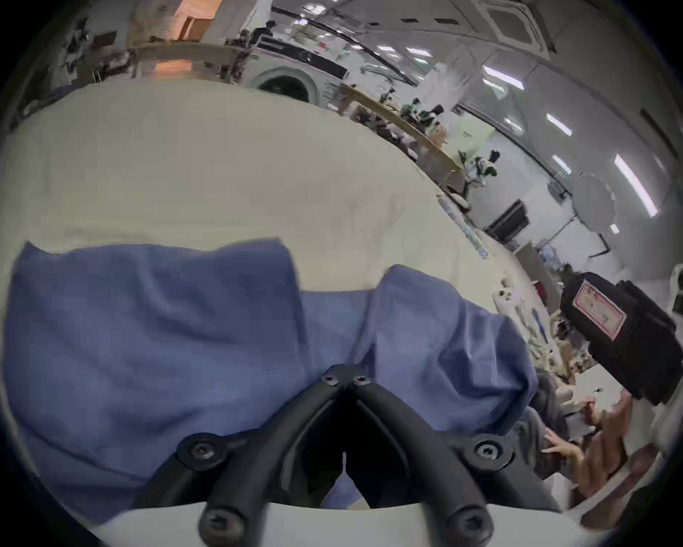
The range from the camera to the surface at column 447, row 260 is 0.35 meters.
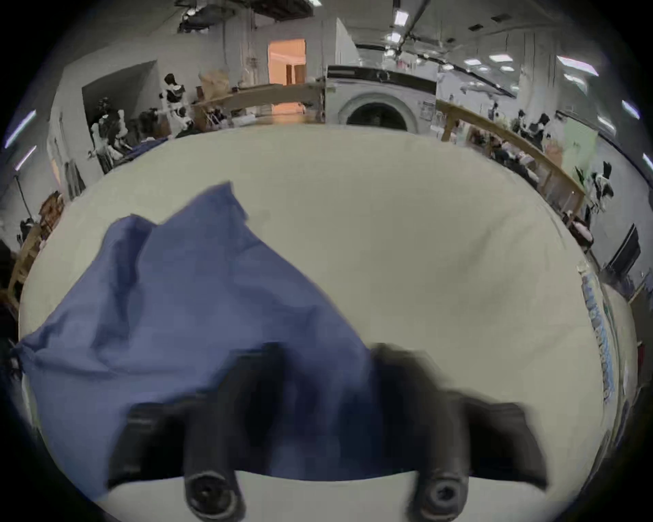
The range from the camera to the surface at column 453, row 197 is 0.24 meters.
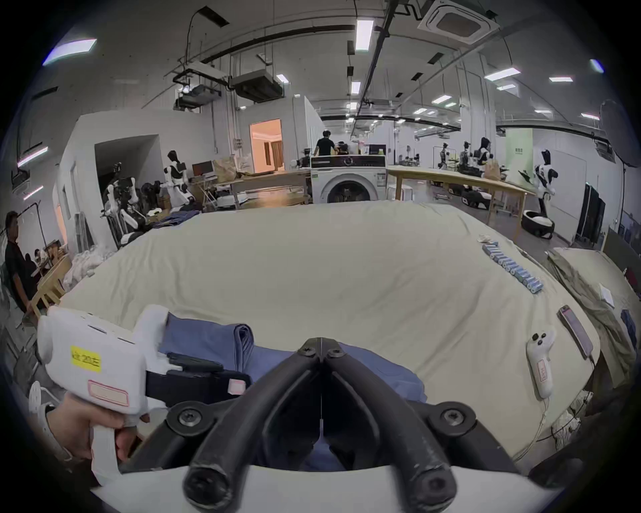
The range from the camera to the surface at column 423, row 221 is 0.70 meters.
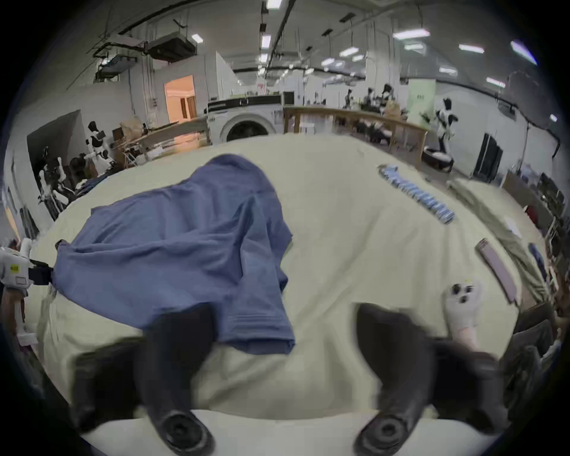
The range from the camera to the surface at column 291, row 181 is 0.38 meters.
